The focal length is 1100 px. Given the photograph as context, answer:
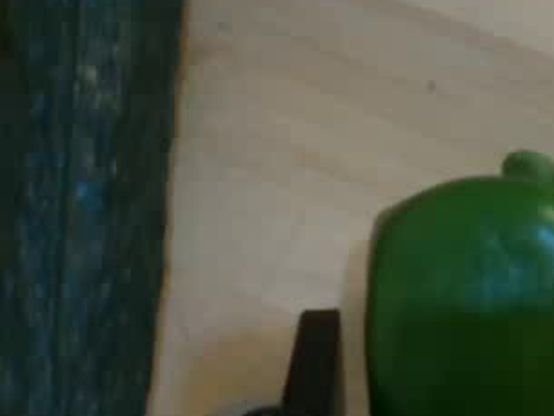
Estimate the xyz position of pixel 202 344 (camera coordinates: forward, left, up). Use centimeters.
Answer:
(24.7, 1.6, -3.0)

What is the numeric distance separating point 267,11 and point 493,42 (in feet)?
0.18

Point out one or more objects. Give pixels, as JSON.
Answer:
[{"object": "cucumber", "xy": [68, 189]}]

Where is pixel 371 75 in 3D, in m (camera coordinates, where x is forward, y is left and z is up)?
(0.252, -0.022, 0.031)

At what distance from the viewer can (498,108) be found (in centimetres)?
24.5

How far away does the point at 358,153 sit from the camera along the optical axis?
0.25 metres

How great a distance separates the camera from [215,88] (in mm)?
259

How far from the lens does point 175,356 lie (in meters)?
0.25

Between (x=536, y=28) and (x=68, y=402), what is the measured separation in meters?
0.13

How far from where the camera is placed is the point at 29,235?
215 millimetres

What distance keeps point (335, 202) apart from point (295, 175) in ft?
0.04

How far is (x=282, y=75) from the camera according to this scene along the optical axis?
0.842ft

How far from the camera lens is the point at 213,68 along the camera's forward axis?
10.22 inches

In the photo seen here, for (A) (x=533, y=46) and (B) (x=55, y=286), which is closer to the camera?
(B) (x=55, y=286)

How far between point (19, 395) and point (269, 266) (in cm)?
6.2

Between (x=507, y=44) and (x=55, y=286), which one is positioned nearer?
(x=55, y=286)

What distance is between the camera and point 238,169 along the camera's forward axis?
0.833 feet
